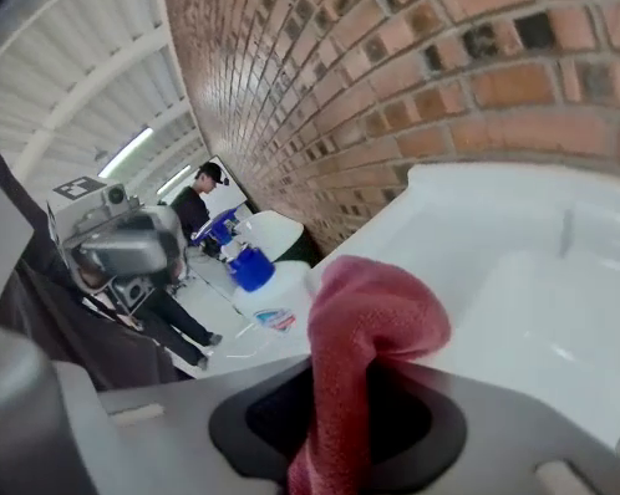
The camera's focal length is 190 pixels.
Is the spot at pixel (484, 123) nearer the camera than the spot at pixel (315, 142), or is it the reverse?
the spot at pixel (484, 123)

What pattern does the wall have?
The wall has a brick pattern with pale mortar lines and some darker bricks.

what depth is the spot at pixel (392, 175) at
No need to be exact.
roughly 41cm

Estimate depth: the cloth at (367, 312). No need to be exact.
roughly 8cm

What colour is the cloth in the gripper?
The cloth is a pinkish red.

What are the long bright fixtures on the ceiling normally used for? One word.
Lighting

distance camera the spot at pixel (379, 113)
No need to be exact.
roughly 33cm

